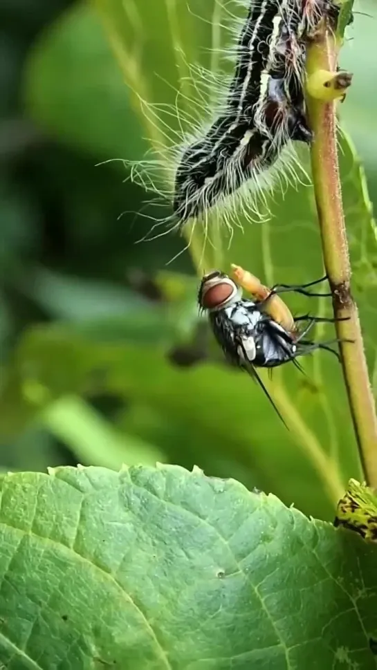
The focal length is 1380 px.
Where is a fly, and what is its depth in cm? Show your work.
Pixel: (259, 322)
Edges: (199, 287), (339, 358)
Size in the image = √((339 − 199)² + (358 − 287)²) = 157 px
Actual size ≈ 1.1 cm
Distance from the camera = focal length × actual size / size in the image = 1380 × 1.1 / 157 = 9.7 cm
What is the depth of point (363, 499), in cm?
7.9
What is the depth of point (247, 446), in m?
0.134
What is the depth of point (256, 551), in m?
0.078
